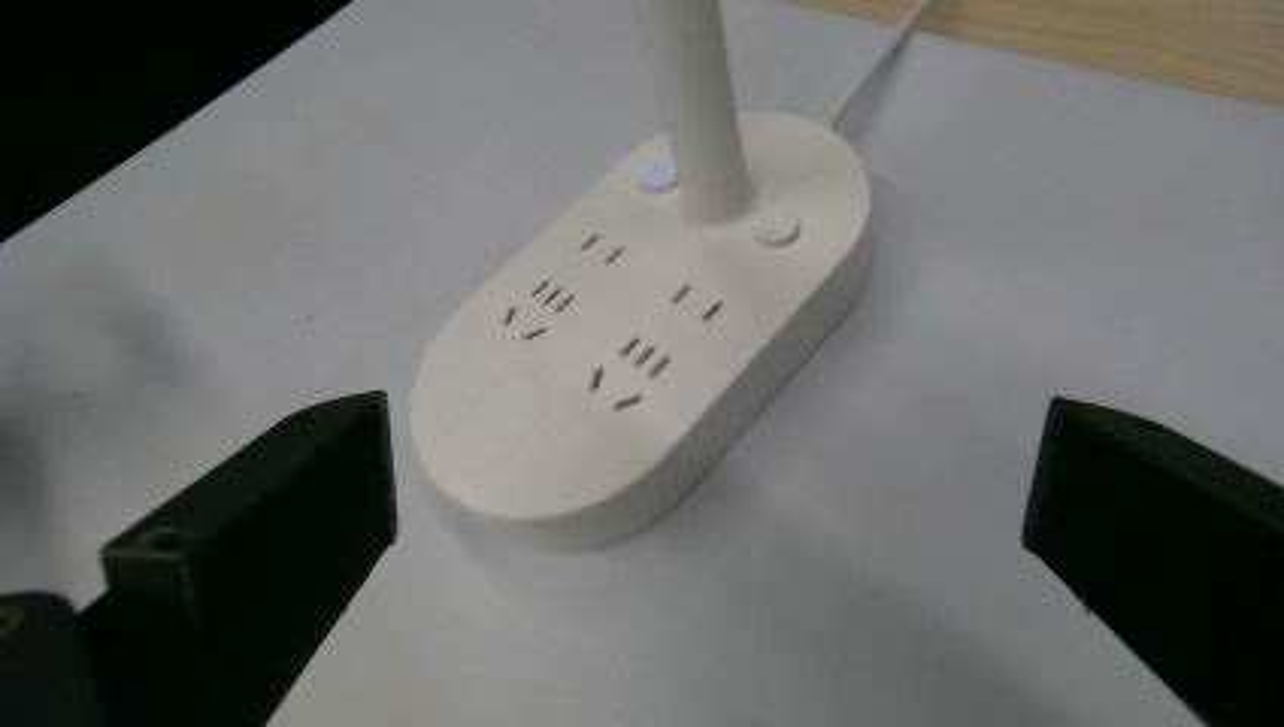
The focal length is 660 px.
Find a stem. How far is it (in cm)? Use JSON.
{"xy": [691, 98], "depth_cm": 18.2}
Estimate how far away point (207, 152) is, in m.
0.41
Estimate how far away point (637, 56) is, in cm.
34.0
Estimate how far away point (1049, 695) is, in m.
0.15
